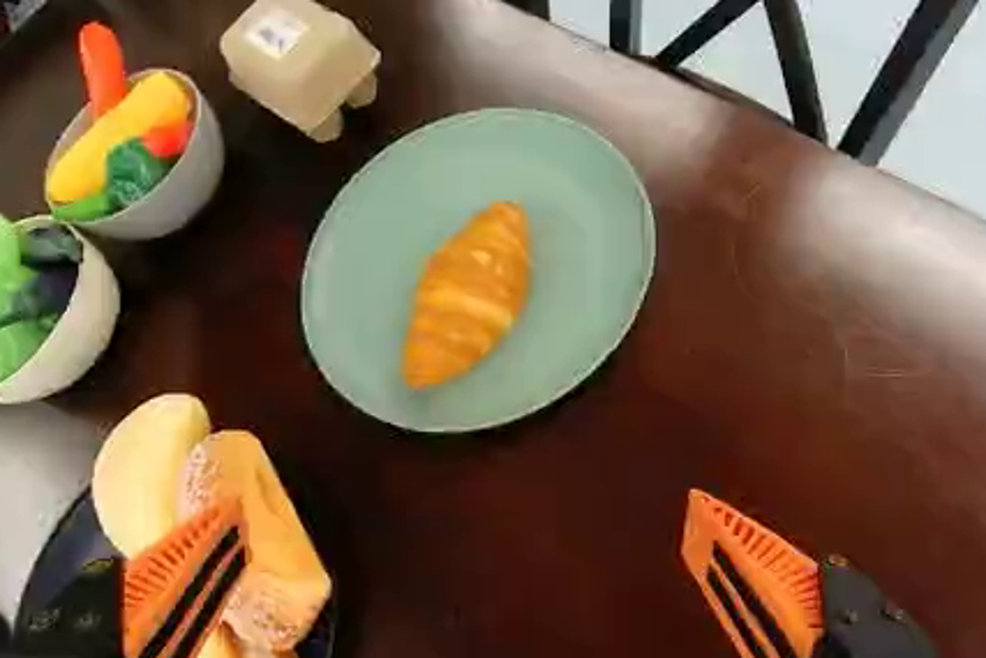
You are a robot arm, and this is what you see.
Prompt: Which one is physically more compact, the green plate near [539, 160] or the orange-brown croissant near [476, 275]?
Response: orange-brown croissant

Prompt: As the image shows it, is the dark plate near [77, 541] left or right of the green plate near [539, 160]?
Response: left

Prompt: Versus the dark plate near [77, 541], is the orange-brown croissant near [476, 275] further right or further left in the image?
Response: right

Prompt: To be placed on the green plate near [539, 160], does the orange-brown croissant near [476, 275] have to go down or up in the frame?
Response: up

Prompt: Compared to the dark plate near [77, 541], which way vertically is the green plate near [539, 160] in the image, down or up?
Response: up

